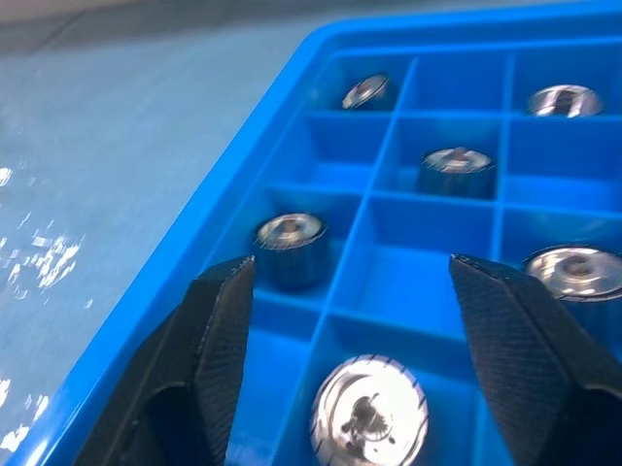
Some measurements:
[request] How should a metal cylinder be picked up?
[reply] Grip it gently by its sides and lift straight up so it clears the dividers.
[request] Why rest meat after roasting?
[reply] Resting lets the meat hold on to more of its juices when it is cut.
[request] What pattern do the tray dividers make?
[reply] A grid
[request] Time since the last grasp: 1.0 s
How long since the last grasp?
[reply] It has been 1.0 s since the last grasp.
[request] Find the distance between the roller near (368,416) and the camera. Report lengths in centimeters. Digits only.
[reply] 12.3
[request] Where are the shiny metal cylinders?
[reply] In the blue tray's compartments
